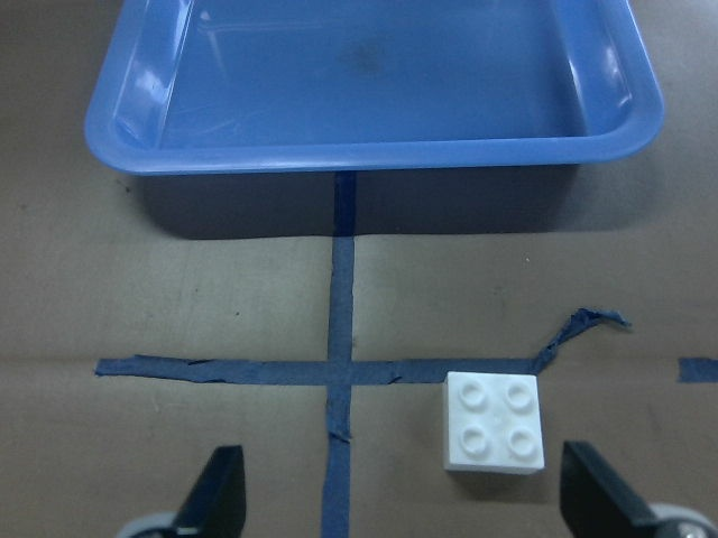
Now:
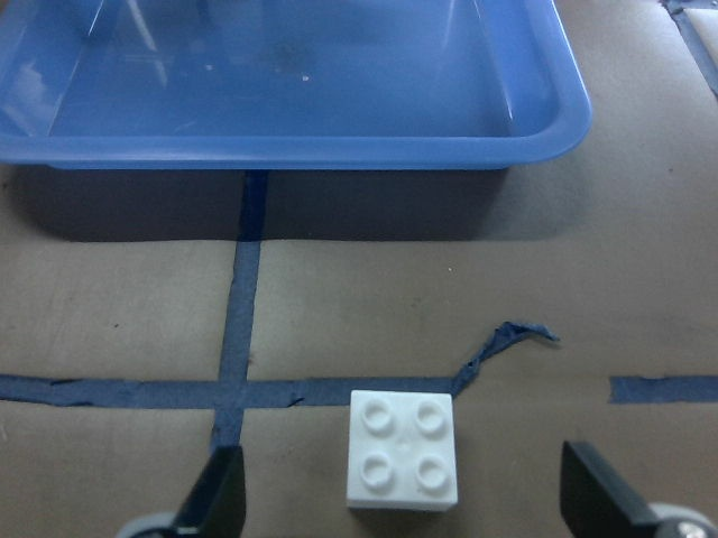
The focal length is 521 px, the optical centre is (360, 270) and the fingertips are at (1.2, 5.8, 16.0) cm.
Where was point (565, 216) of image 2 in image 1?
[637, 207]
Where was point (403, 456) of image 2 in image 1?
[496, 428]
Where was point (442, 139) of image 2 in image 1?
[519, 140]
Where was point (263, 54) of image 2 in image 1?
[342, 54]
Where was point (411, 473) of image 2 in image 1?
[504, 442]
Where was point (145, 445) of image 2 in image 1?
[272, 416]
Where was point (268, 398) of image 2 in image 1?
[371, 376]
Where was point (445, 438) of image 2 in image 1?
[532, 413]
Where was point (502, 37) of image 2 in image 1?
[573, 34]
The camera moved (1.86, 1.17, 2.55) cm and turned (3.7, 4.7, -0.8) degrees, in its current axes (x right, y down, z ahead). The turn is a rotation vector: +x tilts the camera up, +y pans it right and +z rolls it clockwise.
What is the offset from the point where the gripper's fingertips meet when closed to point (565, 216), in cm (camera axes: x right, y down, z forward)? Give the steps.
Match in image 1: (637, 207)
Lens distortion: small
With the camera's turn undone = (637, 207) rotated by (-3.7, -4.7, 0.8) degrees = (584, 246)
Parallax in y = 246 - 216 = 30 px
Pixels from centre = 246 - 270 = -24 px
Depth = (focal length × move down - pixels from centre × move ahead) / parallax = (521 × 1.17 - (-24) × 2.55) / 30 = (609.57 - (-61.2)) / 30 = 670.77 / 30 = 22.4 cm
Right of the camera = (x - centre x) × depth / focal length = (565 - 360) × 22.4 / 521 = 8.8 cm
Down from the camera = (y - centre y) × depth / focal length = (216 - 270) × 22.4 / 521 = -2.3 cm
Offset = (right, down, depth) - fingertips = (8.8, -2.3, 22.4) - (1.2, 5.8, 16.0) = (7.6, -8.1, 6.4) cm
Is that point where the fingertips would close? no
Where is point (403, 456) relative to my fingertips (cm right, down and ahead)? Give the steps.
Match in image 1: (496, 428)
Lens distortion: small
With the camera's turn undone = (496, 428) rotated by (-3.7, -4.7, 0.8) degrees = (451, 464)
Parallax in x = 451 - 403 = 48 px
Pixels from centre = 451 - 360 = 91 px
Depth = (focal length × move right - pixels from centre × move ahead) / parallax = (521 × 1.86 - 91 × 2.55) / 48 = (969.06 - 232.05) / 48 = 737.01 / 48 = 15.4 cm
Right of the camera = (x - centre x) × depth / focal length = (403 - 360) × 15.4 / 521 = 1.3 cm
Down from the camera = (y - centre y) × depth / focal length = (456 - 270) × 15.4 / 521 = 5.5 cm
Offset = (right, down, depth) - fingertips = (1.3, 5.5, 15.4) - (1.2, 5.8, 16.0) = (0.1, -0.3, -0.6) cm
Is that point where the fingertips would close? yes
